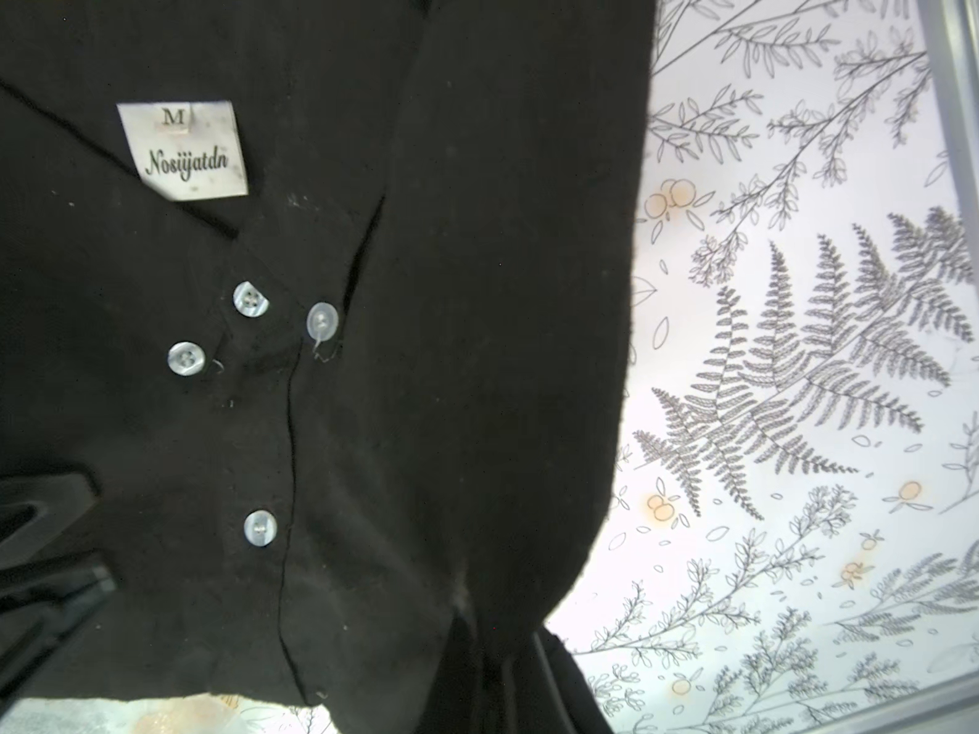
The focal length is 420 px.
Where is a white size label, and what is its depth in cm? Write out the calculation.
Position in the image: (184, 140)
Endpoints: (131, 153), (239, 145)
Span in pixels = √((239 − 131)² + (153 − 145)²) = 108 px
Actual span ≈ 3.5 cm
Depth = focal length × actual span / span in pixels = 420 × 3.5 / 108 = 13.6 cm
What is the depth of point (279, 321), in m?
0.137
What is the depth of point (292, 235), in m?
0.131
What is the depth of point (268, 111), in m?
0.126
